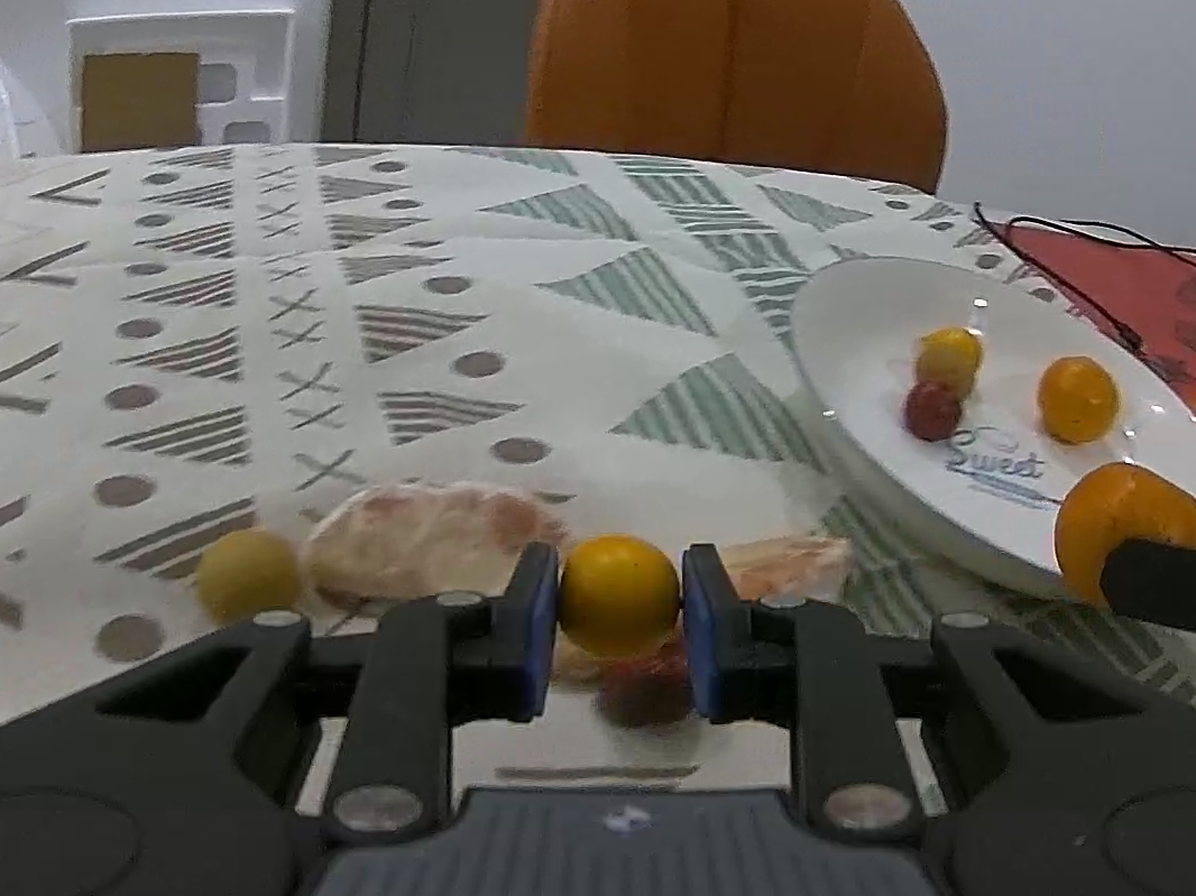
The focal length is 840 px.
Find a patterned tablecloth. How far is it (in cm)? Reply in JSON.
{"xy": [410, 314], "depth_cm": 31.1}
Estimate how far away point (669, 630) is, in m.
0.14
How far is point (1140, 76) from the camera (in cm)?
85.9
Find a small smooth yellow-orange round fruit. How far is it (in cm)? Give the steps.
Pixel: (619, 594)
Edges: (617, 661), (622, 535)
Span in the image = √((622 − 617)² + (661 − 535)²) = 126 px
True span ≈ 2.2 cm
Distance from the camera = focal length × true span ÷ span in the image = 840 × 2.2 ÷ 126 = 14.7 cm
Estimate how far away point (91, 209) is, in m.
0.34
